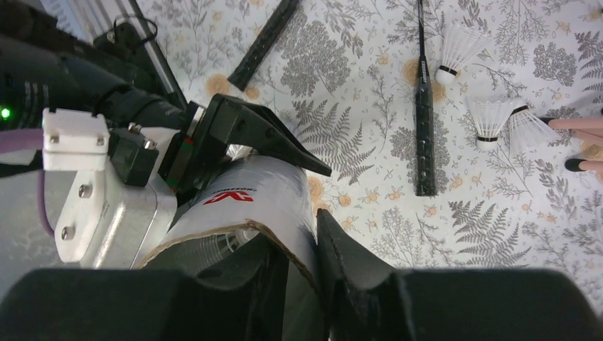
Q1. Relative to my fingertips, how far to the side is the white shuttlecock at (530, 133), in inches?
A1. Right: 12.7in.

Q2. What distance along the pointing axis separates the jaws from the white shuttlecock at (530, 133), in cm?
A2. Around 24.0cm.

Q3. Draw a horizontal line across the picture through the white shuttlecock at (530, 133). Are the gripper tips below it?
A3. Yes.

